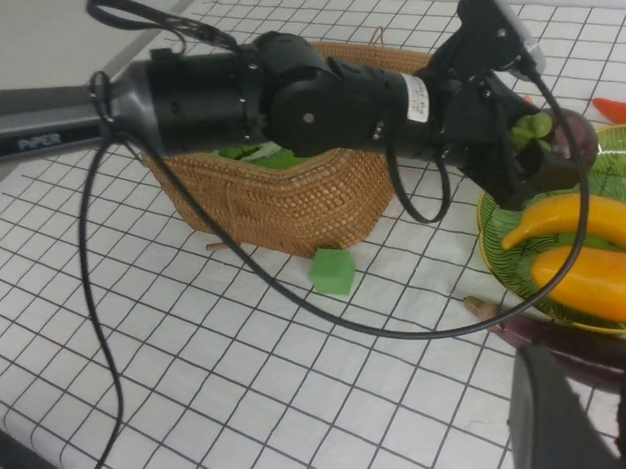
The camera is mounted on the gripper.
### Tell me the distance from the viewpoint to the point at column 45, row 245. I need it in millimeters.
819

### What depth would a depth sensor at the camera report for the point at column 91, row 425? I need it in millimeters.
601

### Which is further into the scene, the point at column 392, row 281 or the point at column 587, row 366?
point at column 392, row 281

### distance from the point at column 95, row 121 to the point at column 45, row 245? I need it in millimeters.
527

